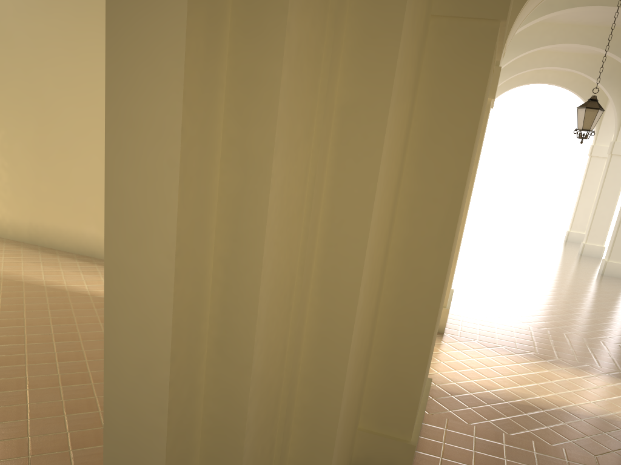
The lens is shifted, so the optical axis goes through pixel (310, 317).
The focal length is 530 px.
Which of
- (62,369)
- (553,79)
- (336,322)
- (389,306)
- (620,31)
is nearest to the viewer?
(336,322)

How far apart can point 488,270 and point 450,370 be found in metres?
7.98

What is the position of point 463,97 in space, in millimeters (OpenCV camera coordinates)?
(1047, -1502, 3631)

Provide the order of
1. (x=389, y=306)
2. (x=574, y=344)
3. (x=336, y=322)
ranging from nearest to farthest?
1. (x=336, y=322)
2. (x=389, y=306)
3. (x=574, y=344)

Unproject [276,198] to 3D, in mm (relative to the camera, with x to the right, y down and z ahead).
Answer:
(-158, -555, 2489)

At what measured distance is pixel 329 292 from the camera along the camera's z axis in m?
3.24

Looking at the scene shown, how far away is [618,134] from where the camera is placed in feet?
59.5

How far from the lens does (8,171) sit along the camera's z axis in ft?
34.2

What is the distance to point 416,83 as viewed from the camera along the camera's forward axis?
358 centimetres

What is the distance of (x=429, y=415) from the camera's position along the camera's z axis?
5846mm

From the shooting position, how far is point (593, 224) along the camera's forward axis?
19.1 m

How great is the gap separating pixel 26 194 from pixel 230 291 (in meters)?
9.71

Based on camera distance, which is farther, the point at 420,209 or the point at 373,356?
the point at 373,356

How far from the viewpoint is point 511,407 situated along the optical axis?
6291mm

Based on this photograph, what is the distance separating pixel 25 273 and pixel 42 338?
9.73 feet

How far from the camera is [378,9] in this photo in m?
2.75

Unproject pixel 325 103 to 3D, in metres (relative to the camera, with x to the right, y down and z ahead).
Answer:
(0.08, -1.11, 2.77)

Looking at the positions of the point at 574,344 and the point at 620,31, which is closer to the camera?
the point at 574,344

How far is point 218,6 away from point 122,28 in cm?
39

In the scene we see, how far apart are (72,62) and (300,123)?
345 inches

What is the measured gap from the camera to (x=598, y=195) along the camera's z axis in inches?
740

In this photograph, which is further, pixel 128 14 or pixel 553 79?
pixel 553 79

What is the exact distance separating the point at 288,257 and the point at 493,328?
23.8 feet
